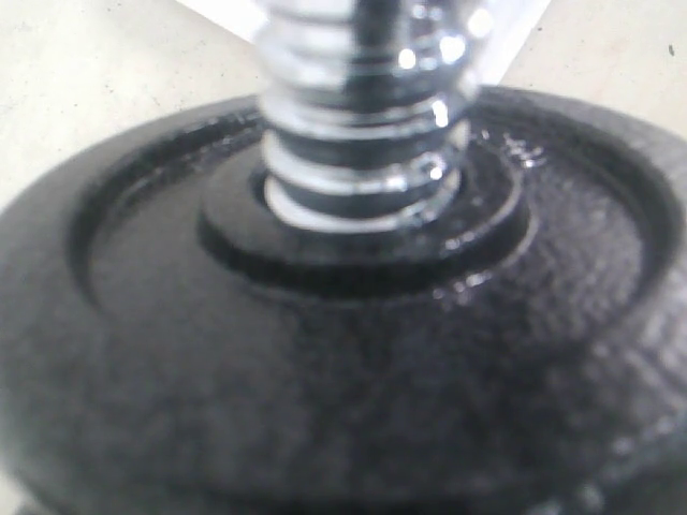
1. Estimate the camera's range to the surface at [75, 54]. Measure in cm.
The surface at [75, 54] sits about 27.8 centimetres away.
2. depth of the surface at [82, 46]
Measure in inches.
Close to 10.9 inches.
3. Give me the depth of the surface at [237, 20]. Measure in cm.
Looks like 25.8 centimetres.
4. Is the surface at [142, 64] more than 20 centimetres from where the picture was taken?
Yep
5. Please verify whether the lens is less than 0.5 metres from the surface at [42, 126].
Yep
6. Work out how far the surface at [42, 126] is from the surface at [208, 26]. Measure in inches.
~4.0 inches
